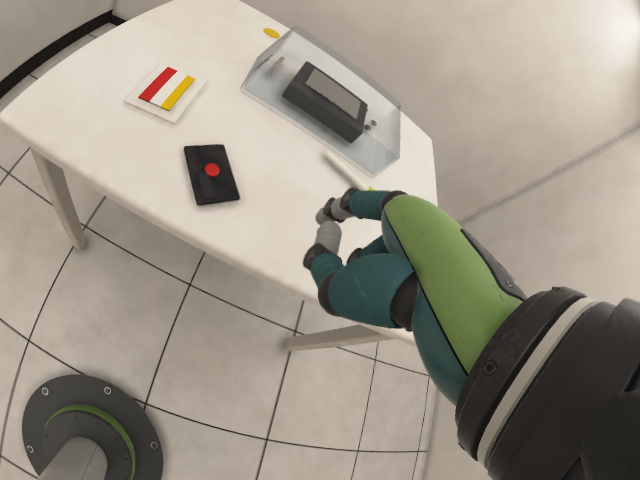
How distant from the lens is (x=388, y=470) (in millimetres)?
1185

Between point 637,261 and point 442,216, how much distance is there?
5.650ft

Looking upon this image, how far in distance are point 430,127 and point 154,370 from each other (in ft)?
6.062

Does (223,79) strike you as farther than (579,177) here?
No

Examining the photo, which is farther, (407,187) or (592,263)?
(592,263)

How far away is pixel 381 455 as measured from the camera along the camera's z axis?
1204 mm

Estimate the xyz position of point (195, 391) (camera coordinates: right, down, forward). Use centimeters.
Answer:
(-46.3, 56.4, 90.0)

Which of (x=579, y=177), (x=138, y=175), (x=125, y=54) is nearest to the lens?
(x=138, y=175)

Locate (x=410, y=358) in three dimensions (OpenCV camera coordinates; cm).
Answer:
(54.2, 71.0, 156.7)

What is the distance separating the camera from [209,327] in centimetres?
103.0

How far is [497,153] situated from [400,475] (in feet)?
6.703

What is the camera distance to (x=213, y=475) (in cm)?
78.5

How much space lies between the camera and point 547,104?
115.5 centimetres

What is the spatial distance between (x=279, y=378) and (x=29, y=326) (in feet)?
3.372

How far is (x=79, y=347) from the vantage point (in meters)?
0.711

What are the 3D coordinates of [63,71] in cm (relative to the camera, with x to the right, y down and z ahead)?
(-51.0, -33.5, 33.7)

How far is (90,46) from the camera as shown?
38.4cm

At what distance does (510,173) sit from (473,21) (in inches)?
41.81

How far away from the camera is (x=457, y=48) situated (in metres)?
1.112

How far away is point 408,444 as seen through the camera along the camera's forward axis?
4.332 ft

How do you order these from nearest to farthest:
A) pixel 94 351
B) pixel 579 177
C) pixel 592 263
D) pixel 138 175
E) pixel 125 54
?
pixel 138 175 < pixel 125 54 < pixel 94 351 < pixel 592 263 < pixel 579 177

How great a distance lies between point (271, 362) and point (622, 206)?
2.047 metres

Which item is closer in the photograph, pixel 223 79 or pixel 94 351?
pixel 223 79
